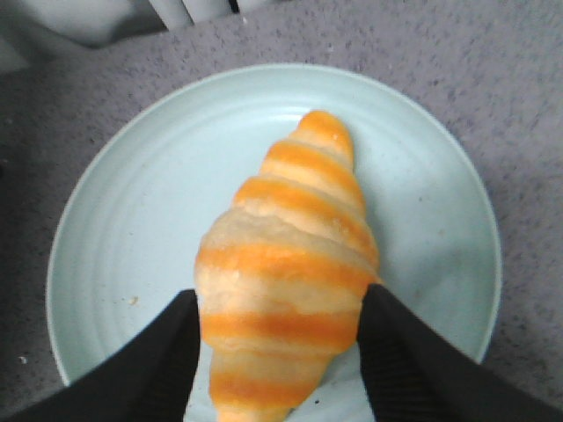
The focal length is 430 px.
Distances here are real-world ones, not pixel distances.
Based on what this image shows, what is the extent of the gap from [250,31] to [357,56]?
7.3 centimetres

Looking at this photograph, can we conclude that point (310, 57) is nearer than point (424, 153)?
No

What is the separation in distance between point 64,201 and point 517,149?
0.250m

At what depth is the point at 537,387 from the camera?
18.0 centimetres

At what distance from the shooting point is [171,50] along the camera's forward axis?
28.9 cm

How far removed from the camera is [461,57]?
25.4 centimetres

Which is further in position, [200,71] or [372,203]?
[200,71]

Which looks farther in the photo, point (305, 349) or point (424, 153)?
point (424, 153)

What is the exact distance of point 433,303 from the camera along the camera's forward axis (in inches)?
7.34

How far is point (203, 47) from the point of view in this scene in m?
0.285

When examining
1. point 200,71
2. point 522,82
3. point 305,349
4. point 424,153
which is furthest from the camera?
point 200,71

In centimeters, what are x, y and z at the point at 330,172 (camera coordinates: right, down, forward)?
(2.3, -1.3, 19.5)

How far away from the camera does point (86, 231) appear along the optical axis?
0.224 meters

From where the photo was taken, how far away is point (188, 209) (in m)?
0.231

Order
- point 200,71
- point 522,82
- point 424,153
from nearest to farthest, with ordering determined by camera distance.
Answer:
point 424,153
point 522,82
point 200,71

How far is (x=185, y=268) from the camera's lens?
0.218 m

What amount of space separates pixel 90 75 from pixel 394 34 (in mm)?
199

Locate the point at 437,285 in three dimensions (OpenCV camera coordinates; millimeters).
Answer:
(69, 37, 189)

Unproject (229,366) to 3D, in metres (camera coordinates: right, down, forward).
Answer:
(-0.019, 0.062, 0.164)

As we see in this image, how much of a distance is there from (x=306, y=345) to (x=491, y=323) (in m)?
0.074

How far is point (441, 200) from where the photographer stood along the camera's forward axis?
203 mm

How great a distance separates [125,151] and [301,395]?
0.513 feet
